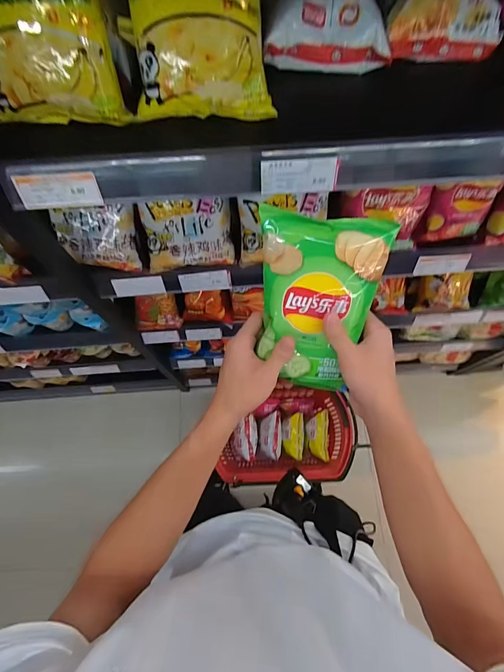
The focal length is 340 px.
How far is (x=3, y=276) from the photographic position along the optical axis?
596mm

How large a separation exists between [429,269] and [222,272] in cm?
38.7

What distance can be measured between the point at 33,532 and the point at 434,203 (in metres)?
2.158

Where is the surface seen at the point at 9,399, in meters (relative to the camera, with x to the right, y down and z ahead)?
(-1.017, 0.265, 1.425)

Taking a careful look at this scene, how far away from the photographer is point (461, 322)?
104.4 centimetres

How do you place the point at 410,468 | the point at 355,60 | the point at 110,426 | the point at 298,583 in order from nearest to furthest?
the point at 298,583 → the point at 410,468 → the point at 355,60 → the point at 110,426

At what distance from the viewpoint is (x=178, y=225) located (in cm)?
54.3

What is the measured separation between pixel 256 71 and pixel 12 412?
1.647 m

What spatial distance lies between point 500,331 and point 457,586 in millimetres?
975

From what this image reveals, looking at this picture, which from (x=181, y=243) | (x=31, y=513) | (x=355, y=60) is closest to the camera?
(x=355, y=60)

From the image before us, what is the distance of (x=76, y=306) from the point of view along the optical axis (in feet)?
2.395

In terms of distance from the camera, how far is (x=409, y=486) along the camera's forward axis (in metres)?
0.358

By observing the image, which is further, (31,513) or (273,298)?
(31,513)

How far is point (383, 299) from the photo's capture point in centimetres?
83.7

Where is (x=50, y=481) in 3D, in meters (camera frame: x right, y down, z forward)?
(-1.031, 0.742, 1.735)

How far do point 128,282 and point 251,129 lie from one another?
35.1 cm

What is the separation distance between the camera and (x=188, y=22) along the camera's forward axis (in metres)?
0.352

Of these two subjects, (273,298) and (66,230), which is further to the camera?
(66,230)

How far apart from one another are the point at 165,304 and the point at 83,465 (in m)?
1.416

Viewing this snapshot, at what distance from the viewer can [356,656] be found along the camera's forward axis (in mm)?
228

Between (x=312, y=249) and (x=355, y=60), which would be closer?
(x=312, y=249)

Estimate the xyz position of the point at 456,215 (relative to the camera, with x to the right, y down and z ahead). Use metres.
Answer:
(0.336, -0.198, 0.557)

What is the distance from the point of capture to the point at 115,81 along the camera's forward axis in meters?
0.401
